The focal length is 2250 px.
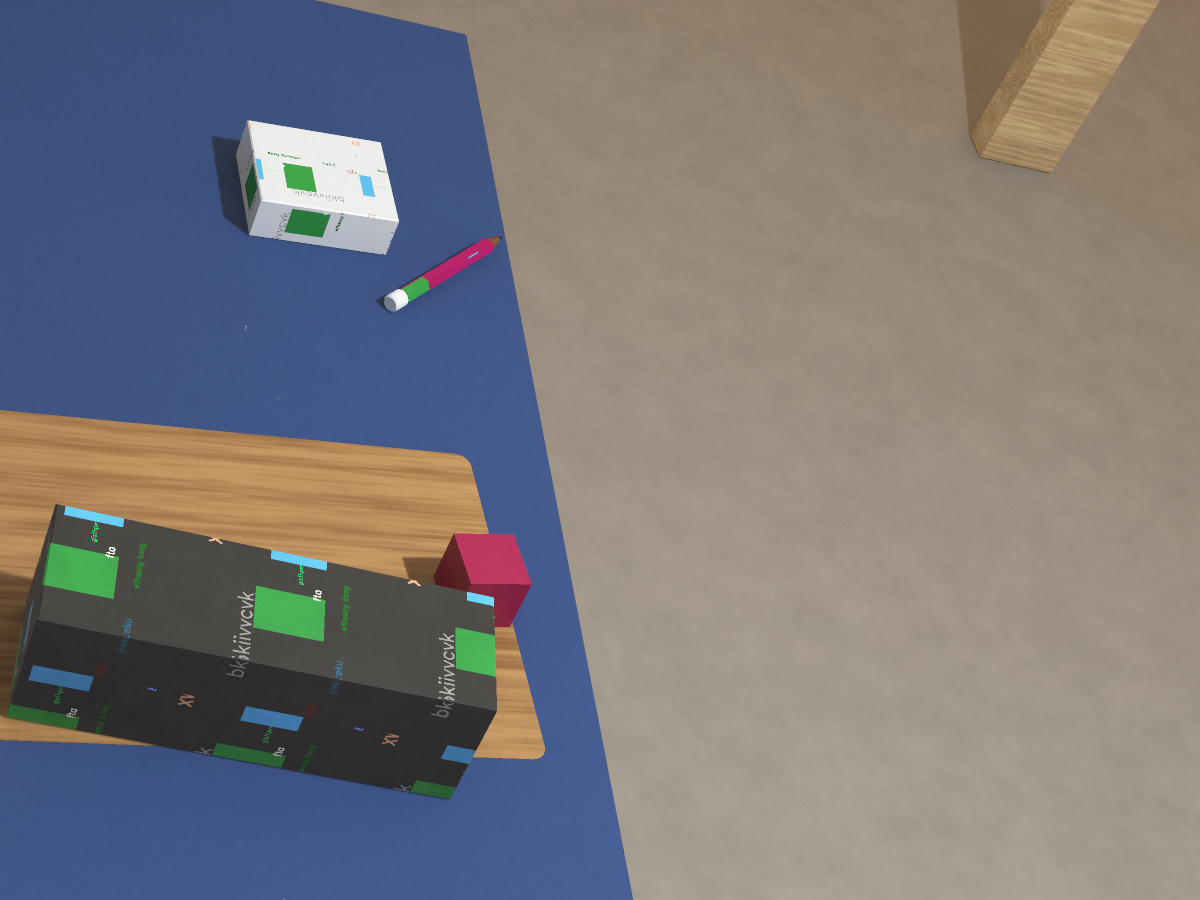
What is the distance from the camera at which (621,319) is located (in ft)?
8.410

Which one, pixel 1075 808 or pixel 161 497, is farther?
pixel 1075 808

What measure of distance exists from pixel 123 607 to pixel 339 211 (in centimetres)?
38.5

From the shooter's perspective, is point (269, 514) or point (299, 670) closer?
point (299, 670)

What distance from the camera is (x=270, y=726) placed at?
100.9 centimetres

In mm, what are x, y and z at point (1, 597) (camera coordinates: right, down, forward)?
(-277, 68, 1041)

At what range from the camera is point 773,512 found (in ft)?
7.940

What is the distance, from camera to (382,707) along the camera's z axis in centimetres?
100.4

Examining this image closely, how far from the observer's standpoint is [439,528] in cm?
117.9

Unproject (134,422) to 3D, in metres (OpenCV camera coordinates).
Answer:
(-0.239, -0.014, 1.152)

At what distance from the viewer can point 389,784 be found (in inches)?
41.04

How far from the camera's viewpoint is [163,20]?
55.52 inches

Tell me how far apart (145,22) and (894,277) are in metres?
1.575

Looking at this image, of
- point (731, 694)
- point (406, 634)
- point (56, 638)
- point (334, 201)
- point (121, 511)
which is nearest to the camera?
point (56, 638)

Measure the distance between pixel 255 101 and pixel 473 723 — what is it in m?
0.525

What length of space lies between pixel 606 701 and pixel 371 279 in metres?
0.904

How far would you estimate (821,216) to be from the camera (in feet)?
9.422
